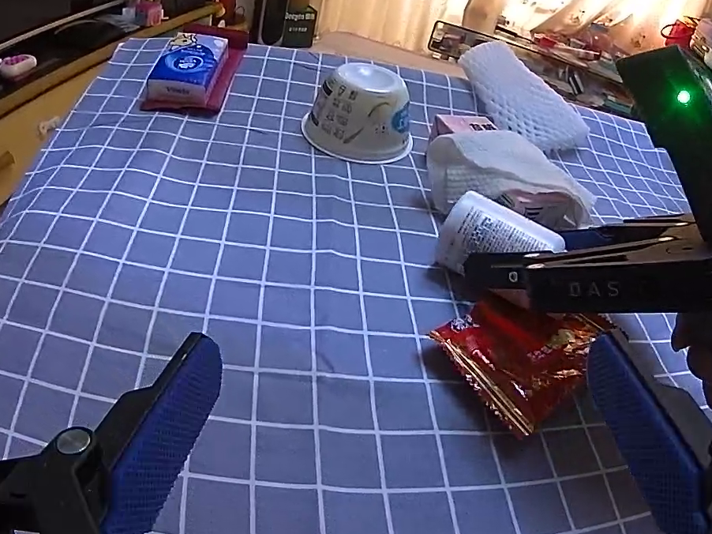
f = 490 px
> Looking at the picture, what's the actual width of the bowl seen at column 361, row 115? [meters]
0.075 m
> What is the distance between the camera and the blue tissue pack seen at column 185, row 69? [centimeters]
36.2 cm
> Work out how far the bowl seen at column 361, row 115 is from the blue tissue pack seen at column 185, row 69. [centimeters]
15.5 cm
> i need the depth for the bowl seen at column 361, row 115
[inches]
13.9 in
